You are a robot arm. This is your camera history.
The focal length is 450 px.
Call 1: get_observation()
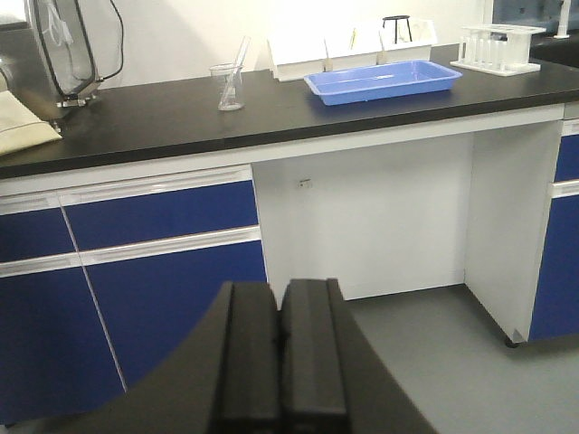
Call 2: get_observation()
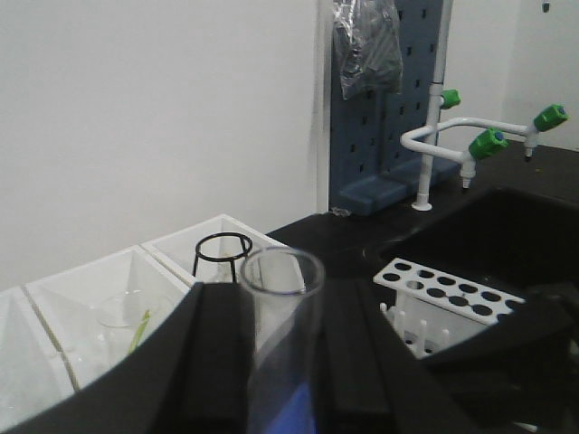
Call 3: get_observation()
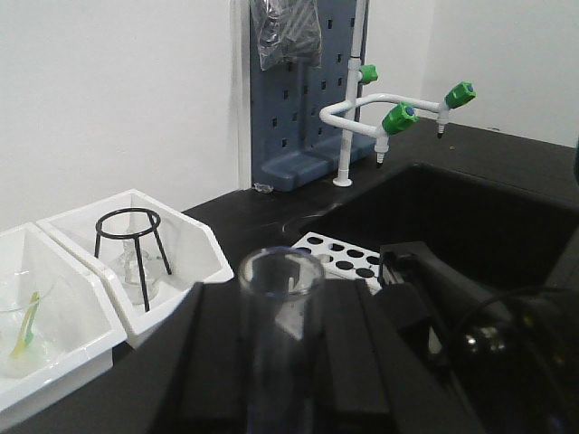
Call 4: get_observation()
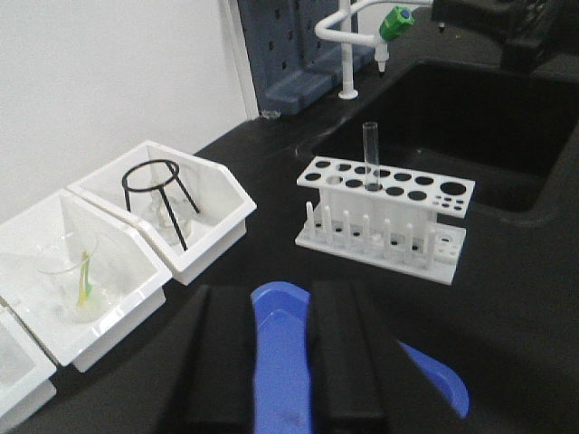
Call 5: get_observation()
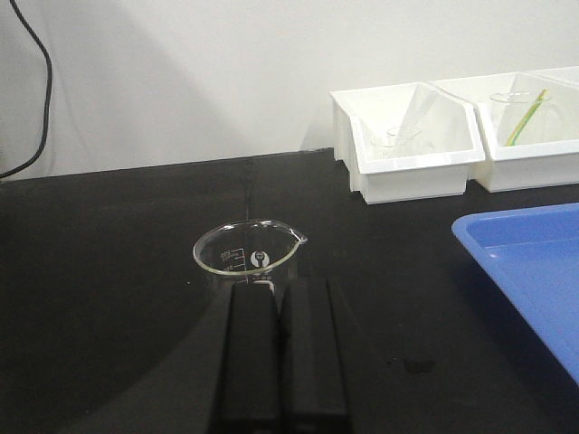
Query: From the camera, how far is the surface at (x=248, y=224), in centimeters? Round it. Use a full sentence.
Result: The surface at (x=248, y=224) appears at a camera distance of 36cm.
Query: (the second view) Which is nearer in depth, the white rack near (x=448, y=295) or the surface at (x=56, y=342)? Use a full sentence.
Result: Looking at the white rack near (x=448, y=295) and the surface at (x=56, y=342), the camera sits closer to the surface at (x=56, y=342).
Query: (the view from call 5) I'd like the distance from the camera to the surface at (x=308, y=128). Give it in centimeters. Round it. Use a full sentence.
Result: The z-distance from the camera to the surface at (x=308, y=128) is 82cm.
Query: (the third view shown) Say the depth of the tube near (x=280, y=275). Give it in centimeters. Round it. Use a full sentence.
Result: Measured from the camera, the tube near (x=280, y=275) is 10cm away.
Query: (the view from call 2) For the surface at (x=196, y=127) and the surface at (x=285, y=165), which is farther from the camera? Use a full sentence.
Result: Comparing the surface at (x=285, y=165) and the surface at (x=196, y=127), the more distant object is the surface at (x=285, y=165).
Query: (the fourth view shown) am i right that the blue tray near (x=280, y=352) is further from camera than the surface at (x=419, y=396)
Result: yes
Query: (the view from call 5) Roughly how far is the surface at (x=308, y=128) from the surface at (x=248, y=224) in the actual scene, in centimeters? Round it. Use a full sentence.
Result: Going straight from the surface at (x=308, y=128) to the surface at (x=248, y=224) covers 49cm.
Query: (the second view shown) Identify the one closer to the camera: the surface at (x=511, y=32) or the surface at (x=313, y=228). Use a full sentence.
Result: In the depth comparison of the surface at (x=511, y=32) and the surface at (x=313, y=228), the closer one is the surface at (x=313, y=228).
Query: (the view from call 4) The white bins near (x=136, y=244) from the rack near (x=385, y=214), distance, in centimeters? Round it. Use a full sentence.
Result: The white bins near (x=136, y=244) and the rack near (x=385, y=214) are 32cm apart.
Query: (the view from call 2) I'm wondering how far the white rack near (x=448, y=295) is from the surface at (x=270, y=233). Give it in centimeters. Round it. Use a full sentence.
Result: The white rack near (x=448, y=295) lies at a distance from the surface at (x=270, y=233) of about 44cm.
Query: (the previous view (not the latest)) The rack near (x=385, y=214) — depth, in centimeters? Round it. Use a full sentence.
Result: The estimated depth of the rack near (x=385, y=214) from the camera is 59cm.
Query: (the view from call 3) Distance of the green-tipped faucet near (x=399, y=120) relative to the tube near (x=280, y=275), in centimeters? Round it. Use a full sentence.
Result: The green-tipped faucet near (x=399, y=120) lies at a distance from the tube near (x=280, y=275) of about 69cm.
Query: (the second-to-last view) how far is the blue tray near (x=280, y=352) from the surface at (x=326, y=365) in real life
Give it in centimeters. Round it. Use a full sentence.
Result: The distance from the surface at (x=326, y=365) to the blue tray near (x=280, y=352) is 46cm.
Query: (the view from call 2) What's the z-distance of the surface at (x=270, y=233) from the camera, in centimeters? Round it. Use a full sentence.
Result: In camera coordinates, the surface at (x=270, y=233) has a depth of 95cm.
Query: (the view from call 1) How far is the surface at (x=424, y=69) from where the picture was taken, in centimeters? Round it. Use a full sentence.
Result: The depth at the surface at (x=424, y=69) is 115cm.
